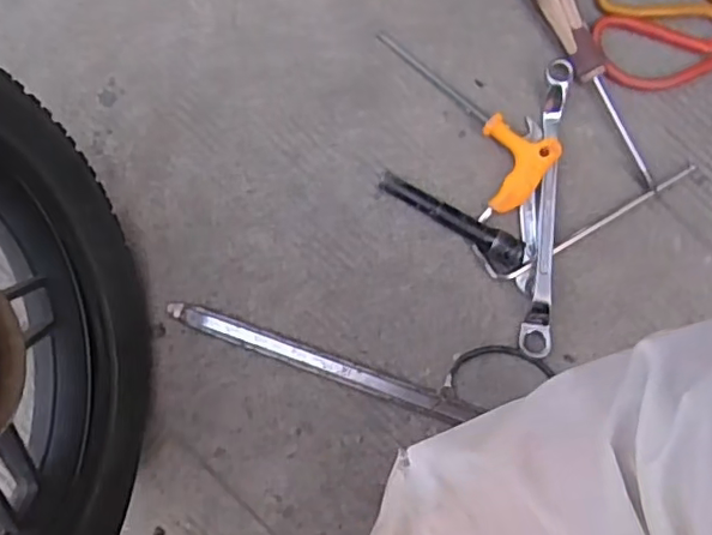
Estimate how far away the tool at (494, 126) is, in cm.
52.4
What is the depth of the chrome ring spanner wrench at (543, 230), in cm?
51.8
